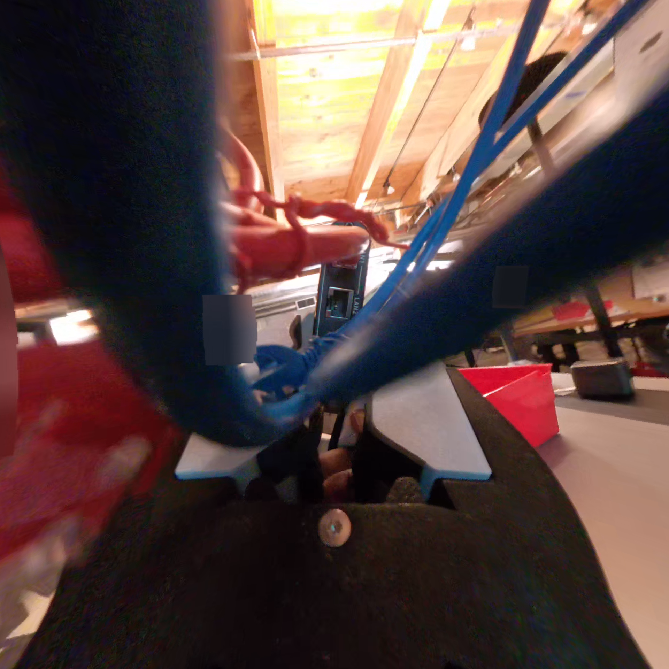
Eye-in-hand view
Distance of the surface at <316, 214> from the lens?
Approximately 11.6 centimetres.
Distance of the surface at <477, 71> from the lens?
Approximately 305.8 centimetres.
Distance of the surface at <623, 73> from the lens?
Approximately 43.2 centimetres.
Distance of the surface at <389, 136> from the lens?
Approximately 306.9 centimetres.
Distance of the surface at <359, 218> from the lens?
Approximately 12.3 centimetres.
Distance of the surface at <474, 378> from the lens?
Approximately 54.6 centimetres.
